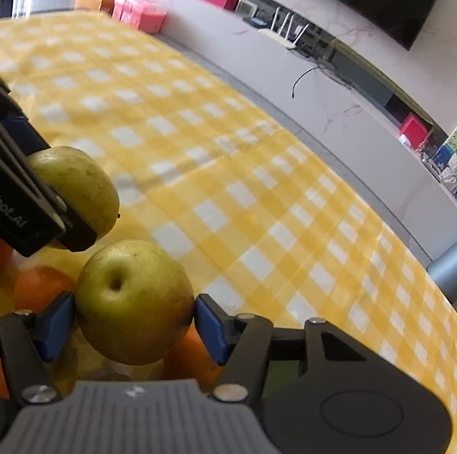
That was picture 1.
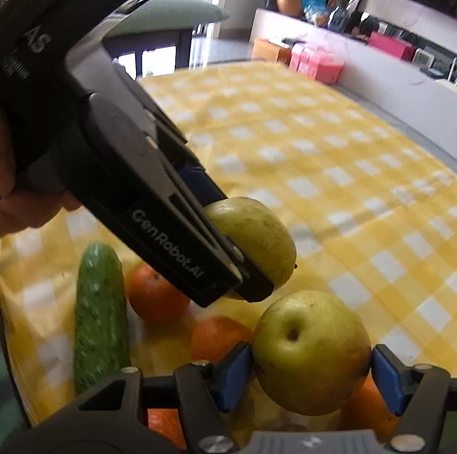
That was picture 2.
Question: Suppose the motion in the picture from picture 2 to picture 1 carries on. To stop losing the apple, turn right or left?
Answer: left

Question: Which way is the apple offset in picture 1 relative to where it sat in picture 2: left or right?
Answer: left

